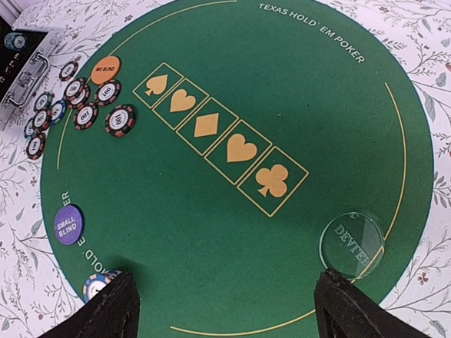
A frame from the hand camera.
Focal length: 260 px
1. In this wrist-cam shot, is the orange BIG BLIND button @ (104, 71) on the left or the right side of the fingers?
left
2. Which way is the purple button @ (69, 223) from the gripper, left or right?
left
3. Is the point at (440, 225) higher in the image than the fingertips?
yes
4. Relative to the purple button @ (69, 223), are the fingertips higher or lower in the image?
lower
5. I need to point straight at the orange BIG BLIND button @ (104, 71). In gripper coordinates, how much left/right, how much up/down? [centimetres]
16.7 centimetres to the left, then 4.9 centimetres up
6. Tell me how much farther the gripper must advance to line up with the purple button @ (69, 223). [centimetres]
~13.8 centimetres
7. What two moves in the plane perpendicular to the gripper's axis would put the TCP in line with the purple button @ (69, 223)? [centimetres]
17.8 centimetres to the left, then 9.7 centimetres down
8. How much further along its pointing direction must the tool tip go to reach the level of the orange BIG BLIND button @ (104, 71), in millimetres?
~289 millimetres
